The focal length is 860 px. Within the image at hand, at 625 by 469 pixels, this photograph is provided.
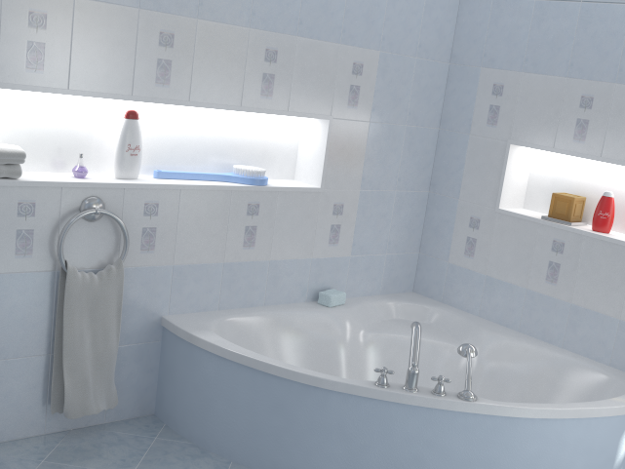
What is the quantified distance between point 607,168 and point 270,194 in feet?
5.14

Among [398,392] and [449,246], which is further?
[449,246]

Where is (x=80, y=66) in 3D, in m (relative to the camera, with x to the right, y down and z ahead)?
(-0.84, -0.60, 3.20)

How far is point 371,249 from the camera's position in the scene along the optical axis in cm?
438

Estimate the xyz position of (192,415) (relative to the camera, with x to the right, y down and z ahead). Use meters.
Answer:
(-0.49, 0.74, 3.52)

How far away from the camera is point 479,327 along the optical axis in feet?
13.6

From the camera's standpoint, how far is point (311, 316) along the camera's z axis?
13.3ft

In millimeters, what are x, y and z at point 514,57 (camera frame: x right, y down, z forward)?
(968, -850, 4136)

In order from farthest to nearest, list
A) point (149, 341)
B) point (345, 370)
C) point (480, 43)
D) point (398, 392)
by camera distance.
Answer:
point (480, 43) → point (345, 370) → point (149, 341) → point (398, 392)

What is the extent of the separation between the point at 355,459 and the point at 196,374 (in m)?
0.74

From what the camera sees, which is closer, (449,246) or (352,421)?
(352,421)

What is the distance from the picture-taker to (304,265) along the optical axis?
4.12 metres

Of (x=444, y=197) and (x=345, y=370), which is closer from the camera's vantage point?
(x=345, y=370)

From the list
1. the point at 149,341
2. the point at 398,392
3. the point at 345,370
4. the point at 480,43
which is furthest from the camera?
the point at 480,43

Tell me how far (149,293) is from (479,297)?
1676 mm

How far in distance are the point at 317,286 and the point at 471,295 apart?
804mm

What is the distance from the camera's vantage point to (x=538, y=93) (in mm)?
4034

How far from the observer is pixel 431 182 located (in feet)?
14.9

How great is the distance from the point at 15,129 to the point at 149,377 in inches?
45.3

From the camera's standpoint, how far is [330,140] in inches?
159

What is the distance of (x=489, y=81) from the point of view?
4.25 m

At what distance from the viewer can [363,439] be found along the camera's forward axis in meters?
3.17

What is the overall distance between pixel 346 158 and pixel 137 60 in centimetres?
118
